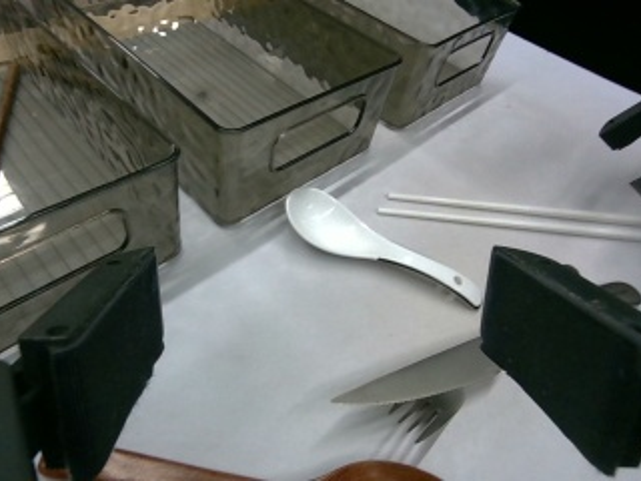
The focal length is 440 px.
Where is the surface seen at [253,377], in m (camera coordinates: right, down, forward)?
(-0.035, 0.070, 0.219)

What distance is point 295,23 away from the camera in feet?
1.161

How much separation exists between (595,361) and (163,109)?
0.248 m

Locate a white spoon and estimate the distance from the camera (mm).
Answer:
(355, 235), 278 mm

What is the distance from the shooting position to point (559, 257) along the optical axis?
0.316m

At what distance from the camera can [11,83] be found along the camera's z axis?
31.5 centimetres

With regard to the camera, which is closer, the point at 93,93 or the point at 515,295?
the point at 515,295

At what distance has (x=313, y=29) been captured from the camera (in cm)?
34.2

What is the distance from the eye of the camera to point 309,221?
271 mm

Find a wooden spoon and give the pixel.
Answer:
(365, 471)

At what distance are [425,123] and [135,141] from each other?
0.843 feet

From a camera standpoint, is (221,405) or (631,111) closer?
(221,405)

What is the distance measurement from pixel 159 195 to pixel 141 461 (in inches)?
4.75

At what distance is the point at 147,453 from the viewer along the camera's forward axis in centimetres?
18.7

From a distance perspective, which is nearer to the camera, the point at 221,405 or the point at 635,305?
the point at 221,405

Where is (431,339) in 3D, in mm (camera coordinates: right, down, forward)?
(63, 57, 254)

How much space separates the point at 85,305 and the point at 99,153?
0.256 metres

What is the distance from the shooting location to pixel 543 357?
8.2cm

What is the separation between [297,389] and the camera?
0.721 feet
